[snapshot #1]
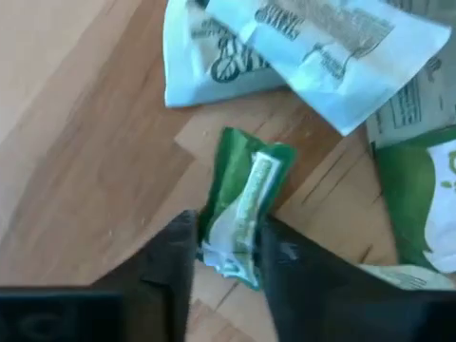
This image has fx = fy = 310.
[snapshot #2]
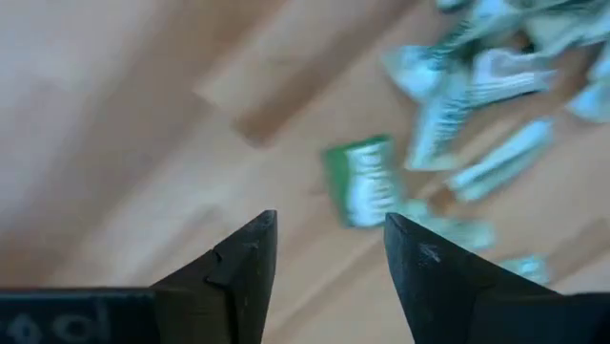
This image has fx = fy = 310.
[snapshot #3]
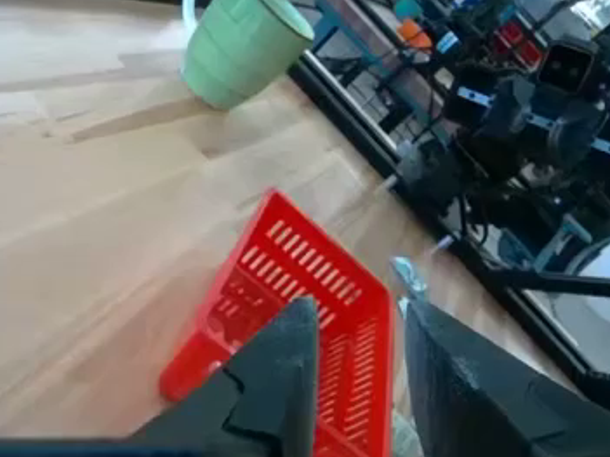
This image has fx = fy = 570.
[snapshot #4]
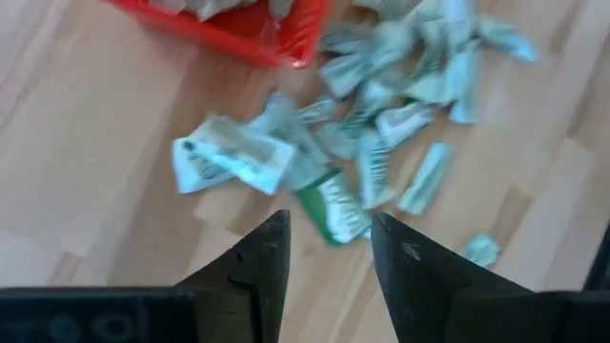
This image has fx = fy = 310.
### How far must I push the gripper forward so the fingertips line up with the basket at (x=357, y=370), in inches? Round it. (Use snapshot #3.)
Roughly 7 in ahead of the tips.

